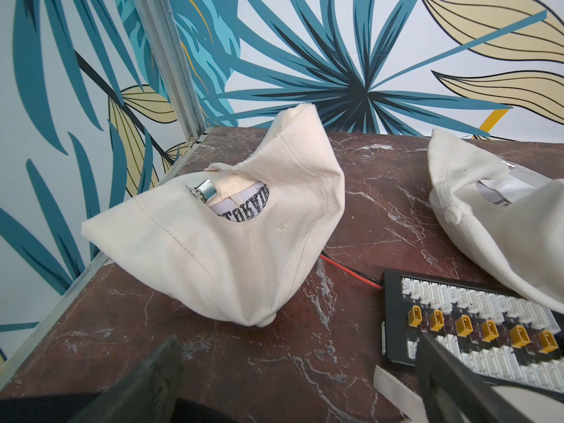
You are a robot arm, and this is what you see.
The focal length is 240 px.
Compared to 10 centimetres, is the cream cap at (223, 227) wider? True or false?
true
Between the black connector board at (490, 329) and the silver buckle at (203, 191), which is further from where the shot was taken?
the silver buckle
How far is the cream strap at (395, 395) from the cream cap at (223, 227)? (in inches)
roughly 6.9 inches
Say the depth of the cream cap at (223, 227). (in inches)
roughly 8.4 inches
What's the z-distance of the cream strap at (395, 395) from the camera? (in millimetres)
roughly 158 millimetres
